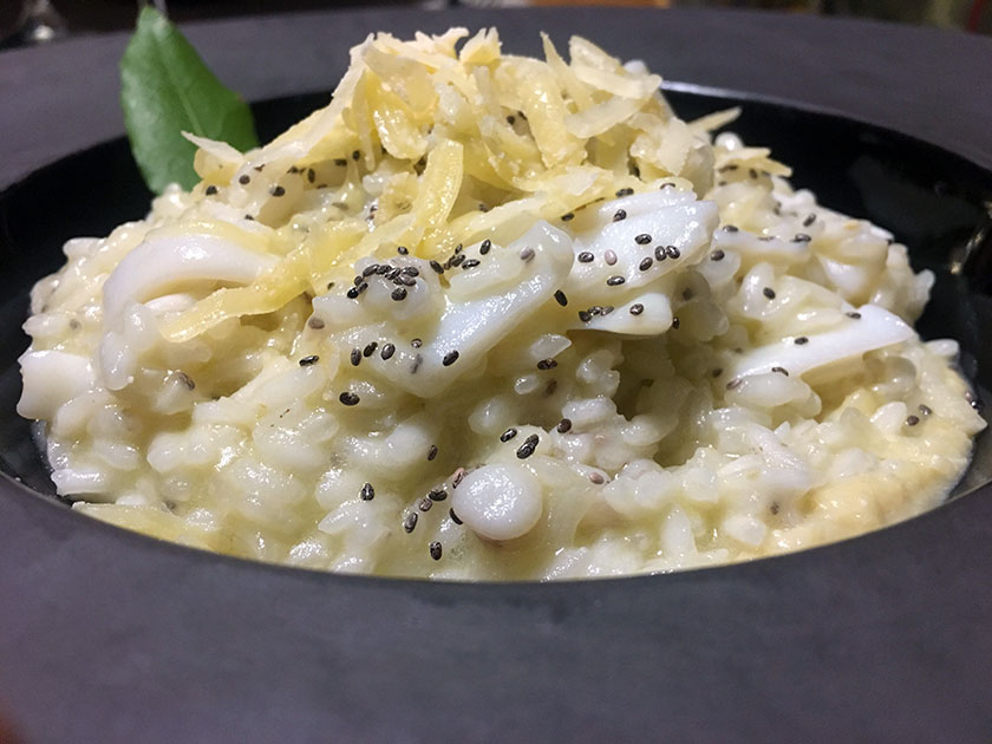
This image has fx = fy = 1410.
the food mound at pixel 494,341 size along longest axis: 12 centimeters
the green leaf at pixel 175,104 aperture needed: 2 centimeters
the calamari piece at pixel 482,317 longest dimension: 3 centimeters
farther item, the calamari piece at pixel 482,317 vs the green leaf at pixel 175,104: The green leaf
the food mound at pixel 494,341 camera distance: 17 centimeters
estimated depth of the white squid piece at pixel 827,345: 19 centimeters
